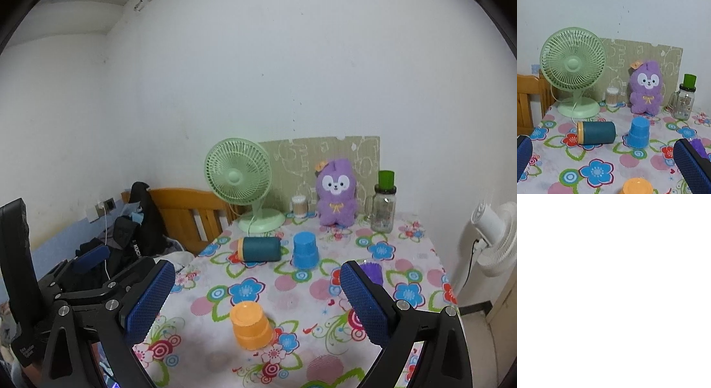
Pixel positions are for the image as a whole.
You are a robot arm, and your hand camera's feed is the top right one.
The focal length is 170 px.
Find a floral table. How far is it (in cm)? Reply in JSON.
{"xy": [556, 171], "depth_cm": 36.7}
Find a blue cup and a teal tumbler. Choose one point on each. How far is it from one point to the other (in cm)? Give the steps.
Blue cup: pixel (639, 133), depth ≈ 45.6 cm
Teal tumbler: pixel (597, 132), depth ≈ 47.3 cm
Offset in the image plane ≈ 11.6 cm
Depth offset = 47.3 - 45.6 = 1.7 cm
Straight-line distance = √(offset in the image plane² + depth offset²) = √(11.6² + 1.7²) = 11.7 cm
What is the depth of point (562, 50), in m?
0.511
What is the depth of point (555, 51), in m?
0.514
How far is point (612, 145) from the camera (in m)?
0.488
